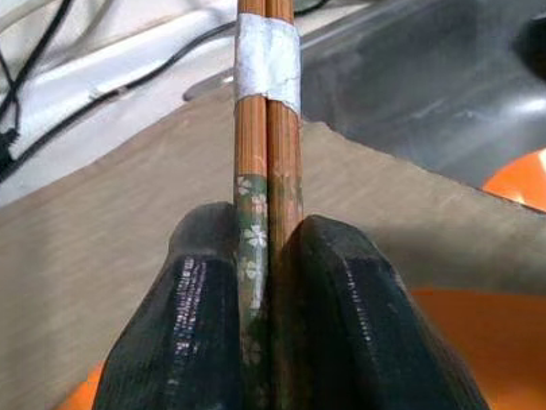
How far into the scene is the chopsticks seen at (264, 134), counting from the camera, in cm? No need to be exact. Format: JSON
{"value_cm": 11}
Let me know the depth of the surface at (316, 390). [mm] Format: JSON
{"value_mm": 75}
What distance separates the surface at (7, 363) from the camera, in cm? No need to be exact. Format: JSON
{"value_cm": 24}
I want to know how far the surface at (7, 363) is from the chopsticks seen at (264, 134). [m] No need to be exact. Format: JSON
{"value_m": 0.20}
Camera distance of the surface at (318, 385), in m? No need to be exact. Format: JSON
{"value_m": 0.07}
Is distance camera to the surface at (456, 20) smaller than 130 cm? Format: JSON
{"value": true}
